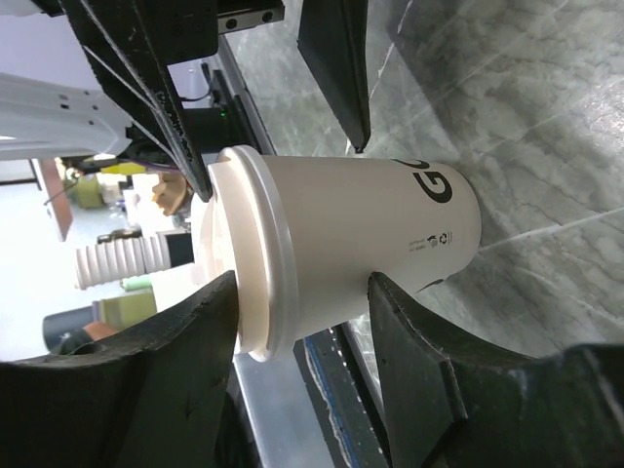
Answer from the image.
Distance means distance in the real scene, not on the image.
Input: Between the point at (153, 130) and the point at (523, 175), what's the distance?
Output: 162 mm
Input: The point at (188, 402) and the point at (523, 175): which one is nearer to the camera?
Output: The point at (188, 402)
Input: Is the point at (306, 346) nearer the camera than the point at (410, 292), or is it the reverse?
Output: The point at (410, 292)
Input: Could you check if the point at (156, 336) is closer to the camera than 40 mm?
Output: No
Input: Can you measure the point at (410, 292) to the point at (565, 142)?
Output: 84 mm
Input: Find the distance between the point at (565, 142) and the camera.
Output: 141 mm
